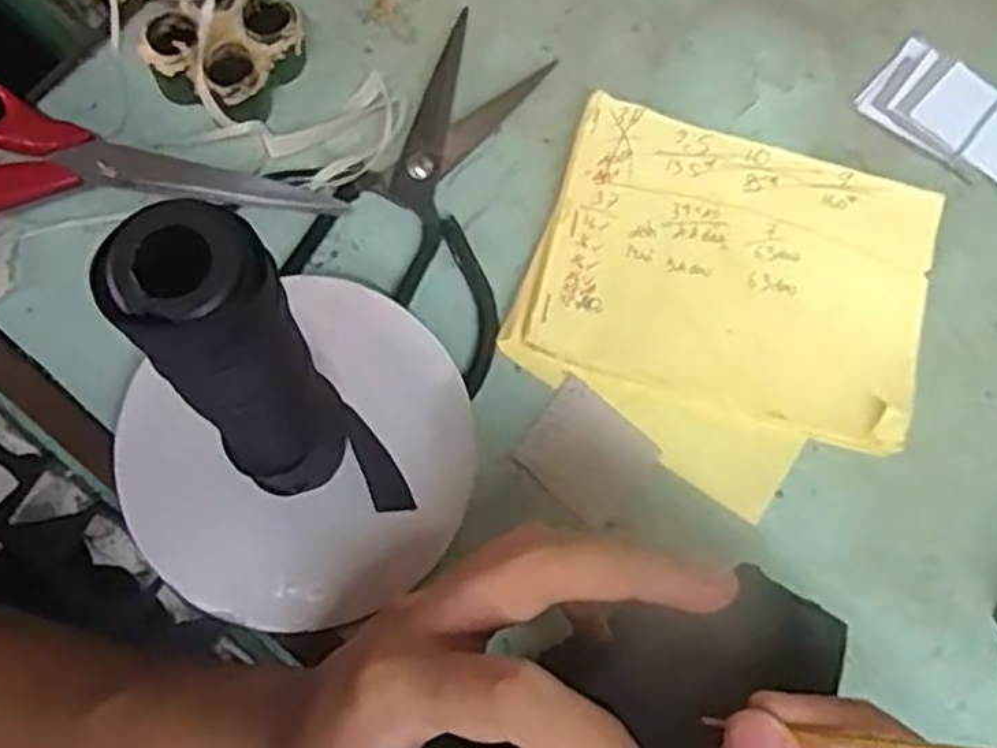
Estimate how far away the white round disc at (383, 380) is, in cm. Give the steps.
Edge pixels: (115, 454), (476, 454)
Real size ≈ 14.0 cm
Size in the image = 476 − 115 = 361 px
Focal length ≈ 930 px
Distance = focal length × real size ÷ size in the image = 930 × 14.0 ÷ 361 = 36.1 cm
